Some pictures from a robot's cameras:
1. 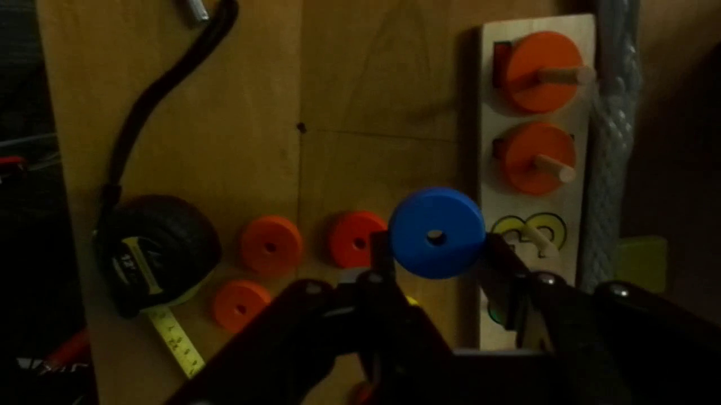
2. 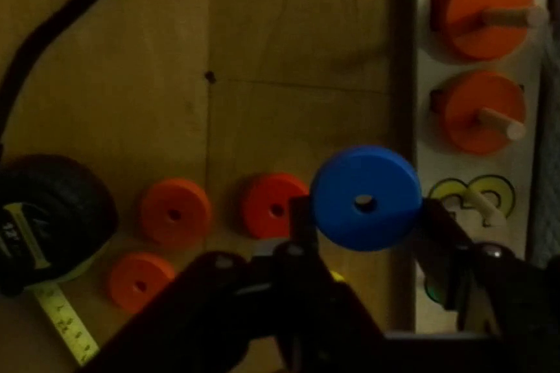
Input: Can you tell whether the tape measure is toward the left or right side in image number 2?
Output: Left
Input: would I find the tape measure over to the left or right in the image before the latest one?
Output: Left
